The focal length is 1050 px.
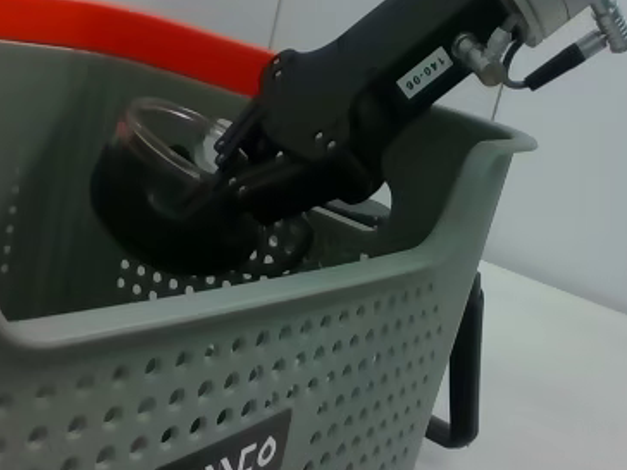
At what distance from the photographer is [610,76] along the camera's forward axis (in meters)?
0.929

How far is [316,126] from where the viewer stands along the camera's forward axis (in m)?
0.389

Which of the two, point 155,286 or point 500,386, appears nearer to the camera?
point 155,286

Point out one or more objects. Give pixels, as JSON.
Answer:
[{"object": "glass teacup", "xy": [164, 157]}]

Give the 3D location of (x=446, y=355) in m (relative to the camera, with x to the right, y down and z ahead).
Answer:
(0.052, 0.047, 0.411)

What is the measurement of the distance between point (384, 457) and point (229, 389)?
0.125 meters

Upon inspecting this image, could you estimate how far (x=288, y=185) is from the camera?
0.397m

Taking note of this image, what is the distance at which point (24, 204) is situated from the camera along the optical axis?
52.1cm

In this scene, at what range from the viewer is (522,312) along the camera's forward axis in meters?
0.872

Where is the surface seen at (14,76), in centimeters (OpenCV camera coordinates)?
(-13.9, -7.4, 49.4)

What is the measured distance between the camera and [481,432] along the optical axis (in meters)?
0.615

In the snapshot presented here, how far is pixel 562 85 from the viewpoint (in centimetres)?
95.4

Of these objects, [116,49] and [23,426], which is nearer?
[23,426]

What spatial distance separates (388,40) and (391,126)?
0.106 feet

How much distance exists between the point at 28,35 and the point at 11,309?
137 millimetres

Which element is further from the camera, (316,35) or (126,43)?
(316,35)

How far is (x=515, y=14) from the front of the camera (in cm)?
37.4

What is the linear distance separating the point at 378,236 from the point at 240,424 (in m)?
0.190
